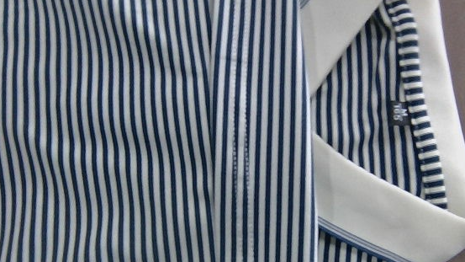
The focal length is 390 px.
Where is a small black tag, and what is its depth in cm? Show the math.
Location: (398, 112)
Edge pixels: (399, 102), (399, 125)
Span in pixels = 125 - 102 = 23 px
Actual span ≈ 1.4 cm
Distance = focal length × actual span / span in pixels = 390 × 1.4 / 23 = 23.7 cm
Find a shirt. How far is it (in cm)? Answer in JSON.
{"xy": [228, 186], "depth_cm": 20.8}
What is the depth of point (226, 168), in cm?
20.8
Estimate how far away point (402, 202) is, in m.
0.222
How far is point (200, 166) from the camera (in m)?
0.221
